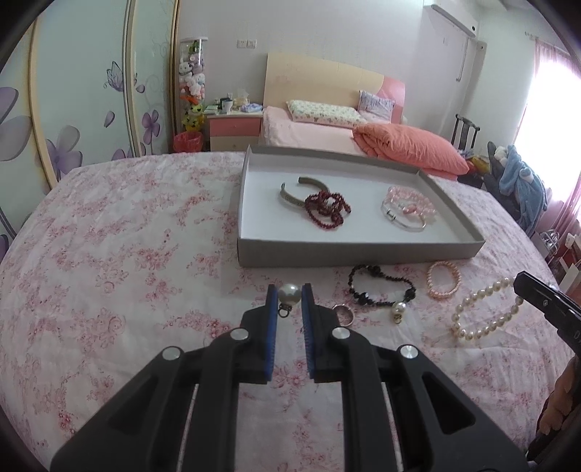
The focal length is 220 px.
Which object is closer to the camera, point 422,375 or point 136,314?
point 422,375

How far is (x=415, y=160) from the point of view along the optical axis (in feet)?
3.484

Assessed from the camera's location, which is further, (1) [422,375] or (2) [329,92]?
(2) [329,92]

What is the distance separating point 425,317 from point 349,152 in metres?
1.273

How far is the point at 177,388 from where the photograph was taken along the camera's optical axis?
4.9cm

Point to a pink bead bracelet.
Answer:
(410, 203)

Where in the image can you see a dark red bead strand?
(326, 210)

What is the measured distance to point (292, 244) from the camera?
0.178 metres

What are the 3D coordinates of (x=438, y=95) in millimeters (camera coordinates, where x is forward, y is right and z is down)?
(1890, 1847, -1761)

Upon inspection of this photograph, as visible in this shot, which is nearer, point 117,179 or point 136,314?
point 136,314

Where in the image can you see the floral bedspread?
(108, 261)

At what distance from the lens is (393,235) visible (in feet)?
0.838

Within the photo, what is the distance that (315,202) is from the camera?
26.0 cm

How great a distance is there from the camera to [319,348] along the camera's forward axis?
0.229ft

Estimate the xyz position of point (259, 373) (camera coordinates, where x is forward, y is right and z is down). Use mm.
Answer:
(61, -9, 43)

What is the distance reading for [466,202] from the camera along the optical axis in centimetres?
38.8

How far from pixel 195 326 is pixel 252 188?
19.1 cm

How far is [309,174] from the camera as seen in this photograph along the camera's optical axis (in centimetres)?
33.2

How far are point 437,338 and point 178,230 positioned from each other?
281 millimetres

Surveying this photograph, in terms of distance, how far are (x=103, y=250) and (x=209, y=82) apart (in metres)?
2.111

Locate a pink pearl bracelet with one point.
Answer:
(443, 283)

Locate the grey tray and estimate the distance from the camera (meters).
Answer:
(356, 250), 0.191 meters

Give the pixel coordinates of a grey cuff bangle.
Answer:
[289, 197]
